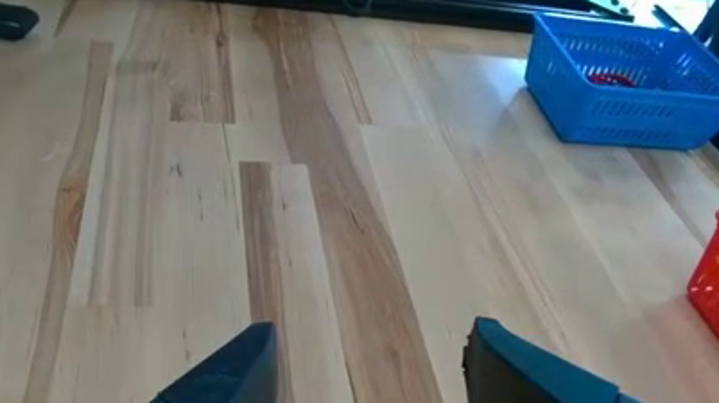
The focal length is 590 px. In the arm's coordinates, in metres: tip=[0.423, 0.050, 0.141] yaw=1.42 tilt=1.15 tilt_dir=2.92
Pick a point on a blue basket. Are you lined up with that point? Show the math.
Blue basket: at (667, 113)
Where the gripper would land if lowered straight down: below the image
Offset right in the image ≈ 0.266 m
Offset up in the image ≈ 0.318 m
Image right, in the arm's axes = (cos(yaw), sin(yaw)) = (cos(1.42), sin(1.42)) = (0.150, 0.989)
Image up, in the arm's axes = (-sin(yaw), cos(yaw)) = (-0.989, 0.150)
Move = offset right × image right + offset up × image up = 0.266 × (0.150, 0.989) + 0.318 × (-0.989, 0.150) = (-0.275, 0.311) m
Goal = tip + move = (0.423, 0.050) + (-0.275, 0.311) = (0.148, 0.361) m
Distance to move = √((-0.275)² + 0.311²) = 0.415 m
Lined up (within 0.02 m)? 0.415 ≥ 0.02, so no
